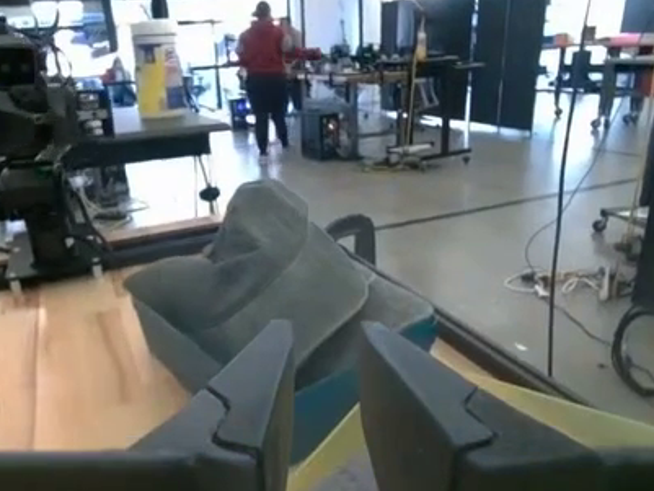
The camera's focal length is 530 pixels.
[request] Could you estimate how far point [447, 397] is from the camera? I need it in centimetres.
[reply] That's 7.4 cm.
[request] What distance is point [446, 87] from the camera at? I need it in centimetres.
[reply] Around 435.3 cm.
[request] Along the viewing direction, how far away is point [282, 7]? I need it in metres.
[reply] The depth is 4.578 m.
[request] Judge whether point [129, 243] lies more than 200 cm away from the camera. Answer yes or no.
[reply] no
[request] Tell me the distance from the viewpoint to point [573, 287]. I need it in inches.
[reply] Estimated at 99.4 in.
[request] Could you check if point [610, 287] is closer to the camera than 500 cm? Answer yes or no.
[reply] yes
